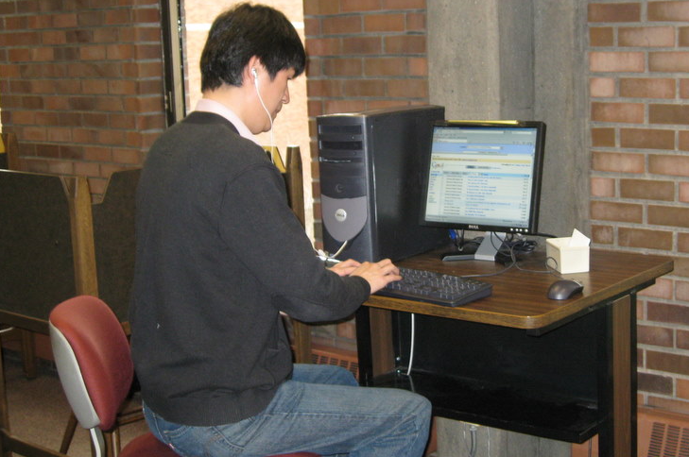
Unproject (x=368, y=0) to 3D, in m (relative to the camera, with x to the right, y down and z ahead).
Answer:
(0.08, -0.73, 3.01)

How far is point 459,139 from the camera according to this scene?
2421 mm

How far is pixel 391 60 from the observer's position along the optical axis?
2991mm

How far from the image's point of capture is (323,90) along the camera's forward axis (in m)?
3.18

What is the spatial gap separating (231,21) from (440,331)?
1098 millimetres

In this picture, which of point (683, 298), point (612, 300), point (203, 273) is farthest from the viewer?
point (683, 298)

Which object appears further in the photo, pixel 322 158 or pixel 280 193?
pixel 322 158

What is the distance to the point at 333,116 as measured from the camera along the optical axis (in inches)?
94.6

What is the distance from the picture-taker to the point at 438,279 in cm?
217

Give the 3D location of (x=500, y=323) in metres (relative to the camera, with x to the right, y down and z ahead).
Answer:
(0.32, 0.20, 1.96)

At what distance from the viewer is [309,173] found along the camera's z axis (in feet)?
11.2

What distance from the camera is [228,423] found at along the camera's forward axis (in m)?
1.82

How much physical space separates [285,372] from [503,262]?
723mm

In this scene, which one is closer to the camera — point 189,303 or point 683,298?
point 189,303

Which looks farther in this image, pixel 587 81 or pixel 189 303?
pixel 587 81

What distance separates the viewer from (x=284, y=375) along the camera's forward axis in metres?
1.92

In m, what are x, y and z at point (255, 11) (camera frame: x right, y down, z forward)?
(-0.19, -0.45, 1.98)

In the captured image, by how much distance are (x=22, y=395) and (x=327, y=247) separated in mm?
2067

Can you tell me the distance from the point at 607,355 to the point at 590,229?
0.65 metres

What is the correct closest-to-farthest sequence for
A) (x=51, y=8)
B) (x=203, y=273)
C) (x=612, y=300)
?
(x=203, y=273) < (x=612, y=300) < (x=51, y=8)

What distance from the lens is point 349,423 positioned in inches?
75.4

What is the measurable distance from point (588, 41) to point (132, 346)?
1.50 m

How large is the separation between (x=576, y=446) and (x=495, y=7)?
1.31m
